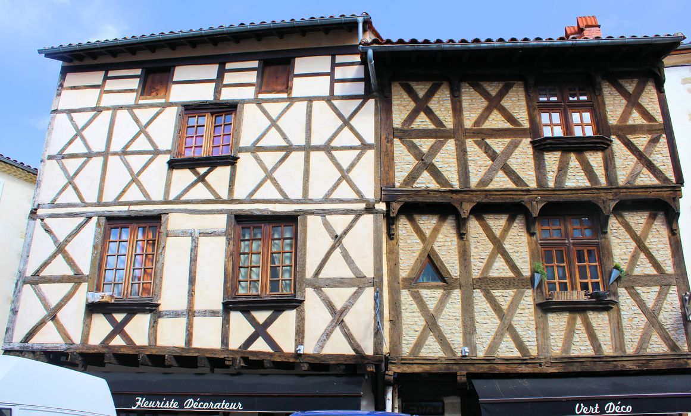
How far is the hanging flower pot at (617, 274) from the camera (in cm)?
953.9
